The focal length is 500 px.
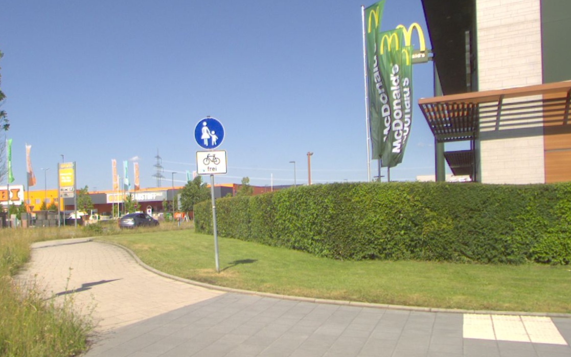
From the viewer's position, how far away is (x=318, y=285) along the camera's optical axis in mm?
8196

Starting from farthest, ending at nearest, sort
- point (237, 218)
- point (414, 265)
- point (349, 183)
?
point (237, 218) → point (349, 183) → point (414, 265)

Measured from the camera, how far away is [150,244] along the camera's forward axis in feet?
53.7

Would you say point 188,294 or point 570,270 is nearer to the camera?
point 188,294

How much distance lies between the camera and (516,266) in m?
10.00

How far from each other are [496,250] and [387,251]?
211cm

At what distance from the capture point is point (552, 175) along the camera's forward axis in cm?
1527

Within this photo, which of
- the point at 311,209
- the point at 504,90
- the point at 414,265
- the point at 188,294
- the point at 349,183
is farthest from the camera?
the point at 504,90

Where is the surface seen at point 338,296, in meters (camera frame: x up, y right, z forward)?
(-1.63, 0.74, 7.26)

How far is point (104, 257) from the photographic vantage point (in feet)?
44.1

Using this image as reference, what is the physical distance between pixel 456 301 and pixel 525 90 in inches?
375

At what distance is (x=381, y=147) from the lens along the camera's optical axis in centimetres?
2413

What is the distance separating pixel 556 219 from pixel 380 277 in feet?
11.3

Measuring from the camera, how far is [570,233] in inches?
387

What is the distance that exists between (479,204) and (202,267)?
5557 mm

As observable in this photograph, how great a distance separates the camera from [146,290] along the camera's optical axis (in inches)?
320

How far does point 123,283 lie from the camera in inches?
345

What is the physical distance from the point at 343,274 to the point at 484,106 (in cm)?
881

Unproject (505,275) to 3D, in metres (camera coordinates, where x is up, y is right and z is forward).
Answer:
(-1.59, 3.65, 8.97)

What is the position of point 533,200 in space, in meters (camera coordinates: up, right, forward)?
(-0.40, 4.49, 9.94)

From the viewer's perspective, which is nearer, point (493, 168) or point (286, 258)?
point (286, 258)

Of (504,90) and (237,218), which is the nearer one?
(504,90)

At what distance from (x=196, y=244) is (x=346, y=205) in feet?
22.6
